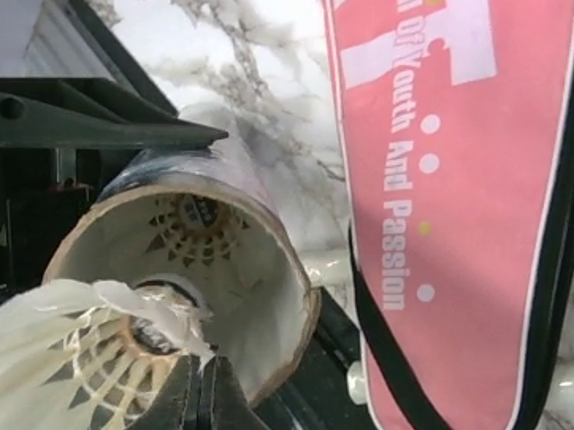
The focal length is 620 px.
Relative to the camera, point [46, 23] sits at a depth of 0.765 m.
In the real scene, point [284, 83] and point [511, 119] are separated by 0.199 m, point to point.
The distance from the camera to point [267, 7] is 0.527 m.
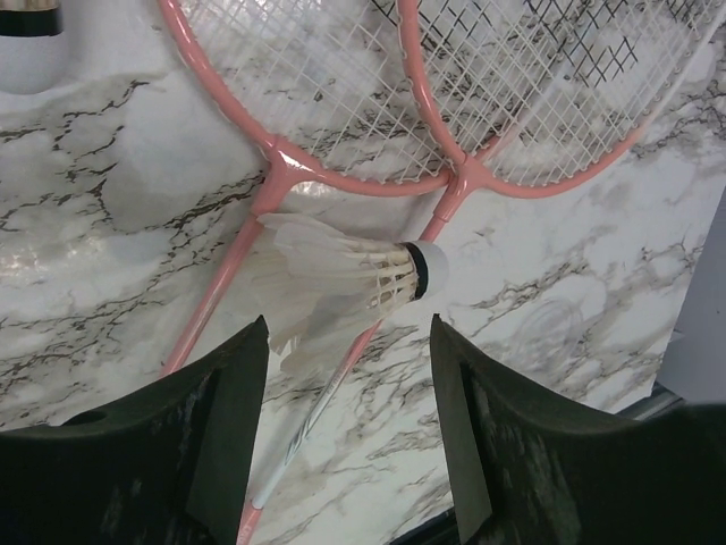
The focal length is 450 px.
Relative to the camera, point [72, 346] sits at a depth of 0.175 m.
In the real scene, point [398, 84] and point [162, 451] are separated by 0.167 m, point to point.
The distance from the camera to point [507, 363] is 0.323 m.
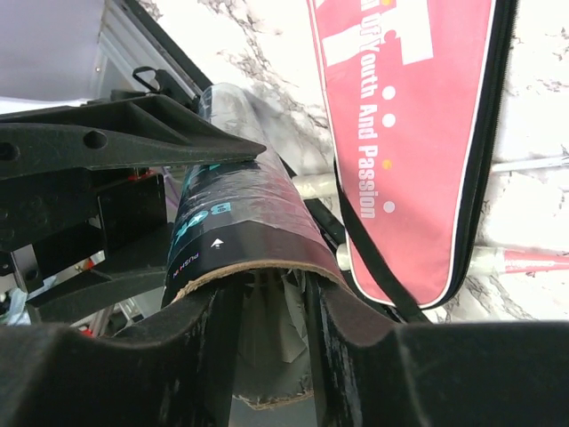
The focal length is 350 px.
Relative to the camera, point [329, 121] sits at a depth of 0.354 m.
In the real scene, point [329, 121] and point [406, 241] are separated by 0.141 m, point to point.
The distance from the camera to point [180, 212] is 0.160 m.
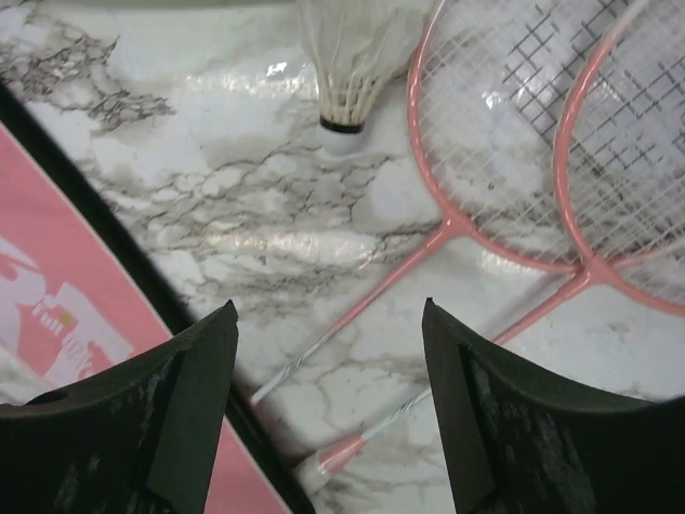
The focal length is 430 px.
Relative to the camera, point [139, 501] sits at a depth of 0.079 m.
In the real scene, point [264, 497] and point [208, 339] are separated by 0.282 m, point to point.
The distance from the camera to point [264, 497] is 0.341 m.
